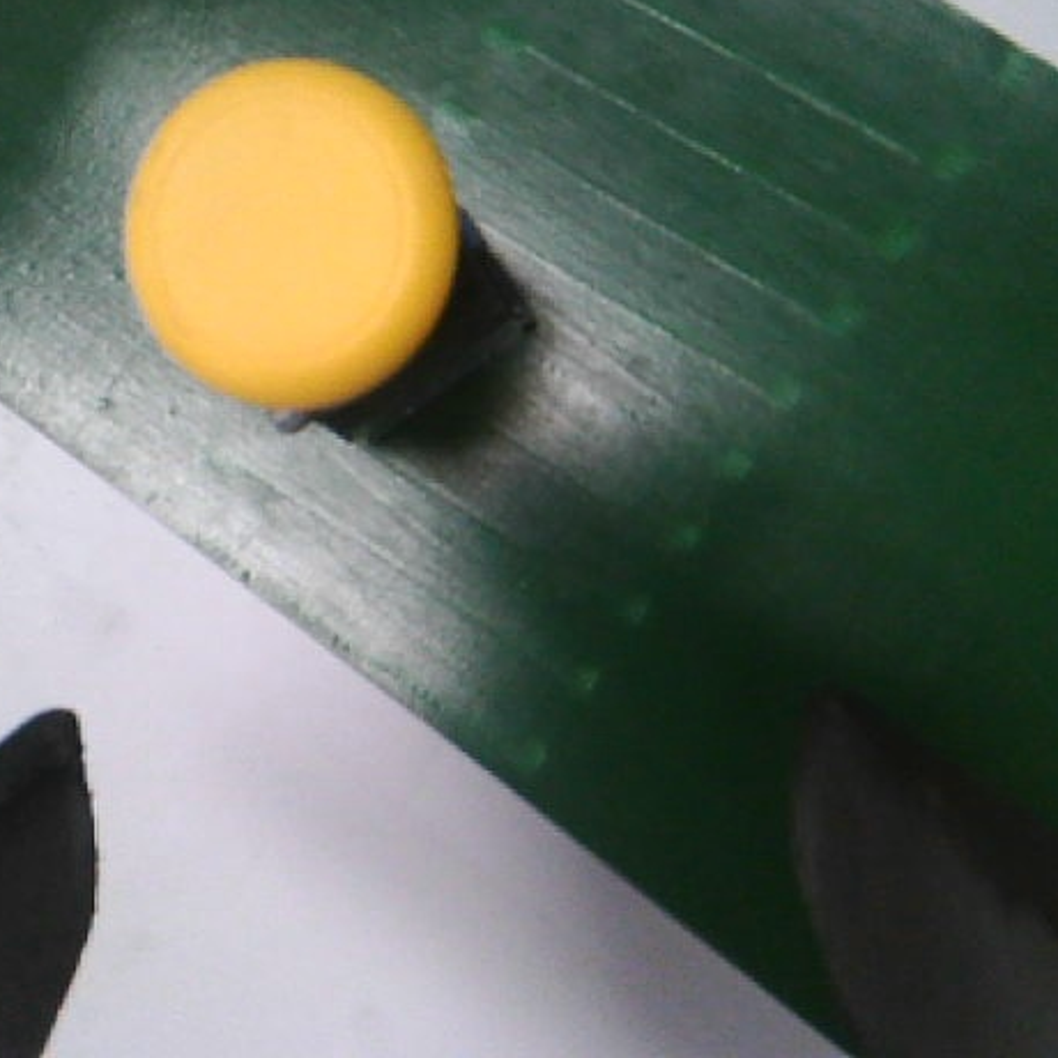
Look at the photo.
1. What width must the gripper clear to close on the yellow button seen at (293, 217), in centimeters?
3.0 centimeters
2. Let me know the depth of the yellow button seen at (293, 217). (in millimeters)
99 millimeters
